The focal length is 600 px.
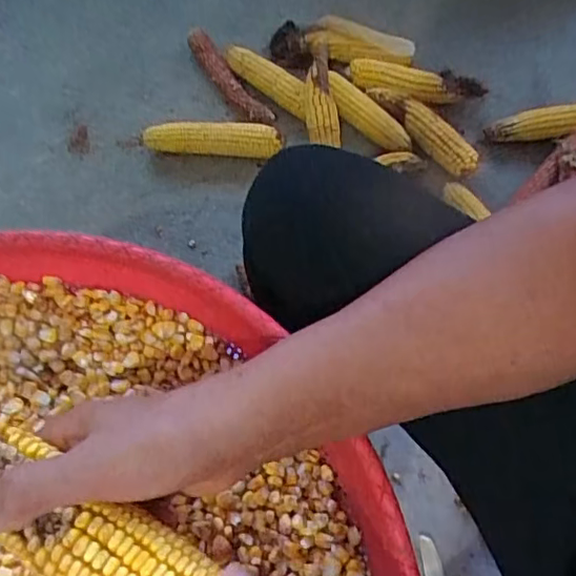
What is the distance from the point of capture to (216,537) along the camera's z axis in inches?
13.67

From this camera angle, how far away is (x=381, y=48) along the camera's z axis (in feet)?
3.035

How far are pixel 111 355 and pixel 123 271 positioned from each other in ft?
0.192

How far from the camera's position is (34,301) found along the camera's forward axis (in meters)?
0.396

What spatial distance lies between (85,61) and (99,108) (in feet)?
0.293

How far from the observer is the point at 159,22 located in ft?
3.193

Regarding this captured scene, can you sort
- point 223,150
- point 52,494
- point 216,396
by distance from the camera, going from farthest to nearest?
point 223,150 > point 216,396 > point 52,494

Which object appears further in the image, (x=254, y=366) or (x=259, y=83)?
(x=259, y=83)

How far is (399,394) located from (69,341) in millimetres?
223

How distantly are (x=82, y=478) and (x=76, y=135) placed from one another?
2.532 feet

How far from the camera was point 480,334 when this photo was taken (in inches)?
11.52

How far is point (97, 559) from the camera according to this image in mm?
257

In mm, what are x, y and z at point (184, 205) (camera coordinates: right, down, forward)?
(-154, -123, 889)

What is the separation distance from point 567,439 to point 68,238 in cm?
33.0

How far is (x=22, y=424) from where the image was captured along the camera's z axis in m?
0.374

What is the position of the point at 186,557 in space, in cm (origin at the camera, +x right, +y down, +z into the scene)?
(-4.6, 12.1, 26.8)

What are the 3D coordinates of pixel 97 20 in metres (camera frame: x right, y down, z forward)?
(-0.322, -0.451, 1.005)

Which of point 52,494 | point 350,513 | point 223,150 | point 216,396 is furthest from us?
point 223,150

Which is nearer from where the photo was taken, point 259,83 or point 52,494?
point 52,494

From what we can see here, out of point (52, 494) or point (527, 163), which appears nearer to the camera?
point (52, 494)

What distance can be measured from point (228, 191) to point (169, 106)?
17.7 centimetres

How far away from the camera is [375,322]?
297mm

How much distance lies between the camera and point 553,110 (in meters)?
0.943
